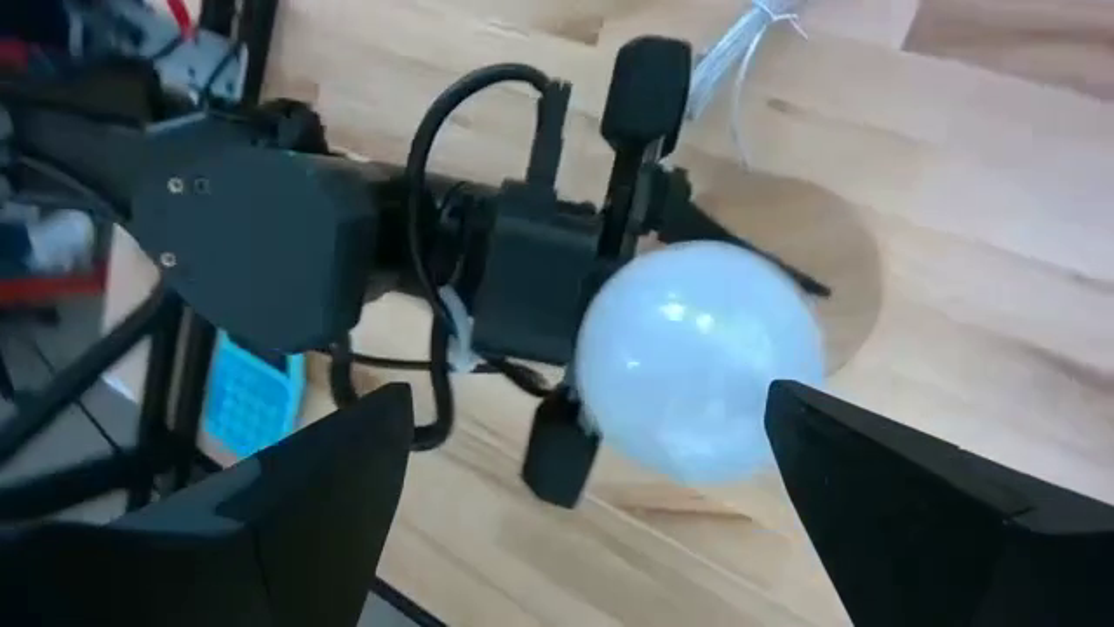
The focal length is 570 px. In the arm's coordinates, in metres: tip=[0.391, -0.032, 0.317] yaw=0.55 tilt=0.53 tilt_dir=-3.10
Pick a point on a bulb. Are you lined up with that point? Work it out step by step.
Bulb: at (698, 363)
Going straight down, the gripper lands at: (780, 294)
Gap right in the image: about 0.011 m, after correcting for the viewing angle (in raw pixels, the point is left of the landing spot)
Gap up in the image: about 0.005 m, after correcting for the viewing angle (in raw pixels, the point is below the landing spot)
Image right, in the arm's axes = (cos(yaw), sin(yaw)) = (cos(0.55), sin(0.55)) = (0.853, 0.523)
Image up, in the arm's axes = (-sin(yaw), cos(yaw)) = (-0.523, 0.853)
Move = gap right * image right + gap up * image up = 0.011 * (0.853, 0.523) + 0.005 * (-0.523, 0.853) = (0.007, 0.010) m
Goal = tip + move = (0.391, -0.032) + (0.007, 0.010) = (0.398, -0.022) m
Distance to move = sqrt(0.007^2 + 0.010^2) = 0.012 m
Lined up (within 0.02 m)? 0.012 < 0.02, so yes
